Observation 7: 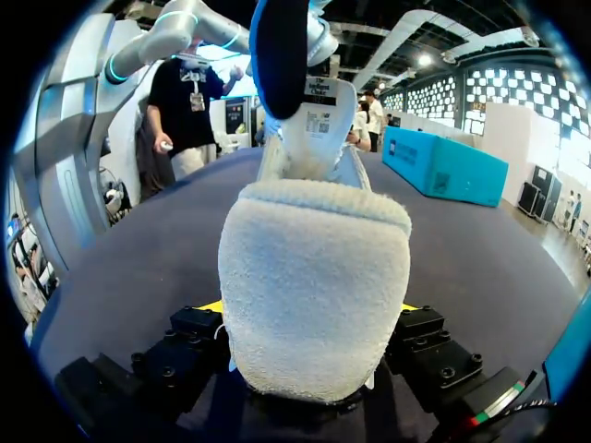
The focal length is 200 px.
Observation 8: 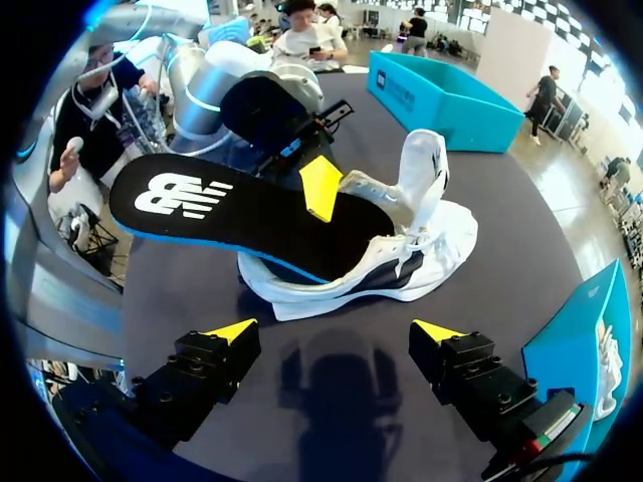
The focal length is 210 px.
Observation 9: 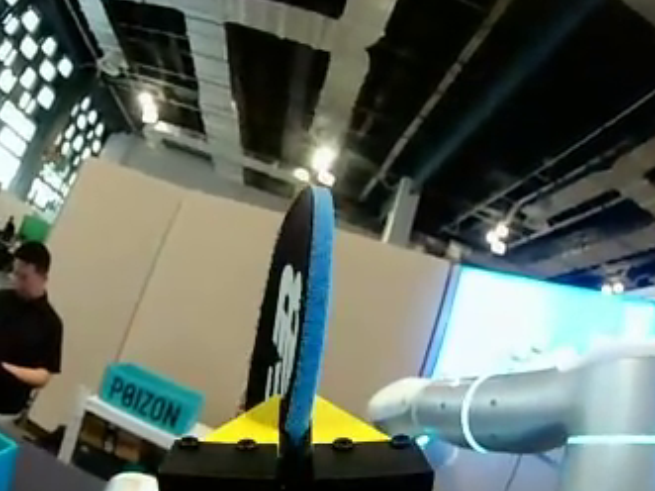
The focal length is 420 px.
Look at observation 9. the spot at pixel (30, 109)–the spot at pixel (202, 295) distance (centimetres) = 624.6
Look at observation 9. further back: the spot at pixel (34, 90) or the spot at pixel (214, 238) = spot at pixel (34, 90)
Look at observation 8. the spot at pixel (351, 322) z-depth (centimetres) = 23.4
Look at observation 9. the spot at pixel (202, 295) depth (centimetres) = 211.5
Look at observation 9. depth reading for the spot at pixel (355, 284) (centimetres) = 212.4
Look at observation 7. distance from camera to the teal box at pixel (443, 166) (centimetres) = 33.7
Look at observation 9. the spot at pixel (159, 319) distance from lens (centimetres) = 205.5
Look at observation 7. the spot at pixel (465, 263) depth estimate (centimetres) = 18.6
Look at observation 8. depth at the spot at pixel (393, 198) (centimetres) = 19.5
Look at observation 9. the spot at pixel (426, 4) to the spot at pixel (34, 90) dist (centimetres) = 637.6
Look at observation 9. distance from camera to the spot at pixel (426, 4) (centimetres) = 413.8
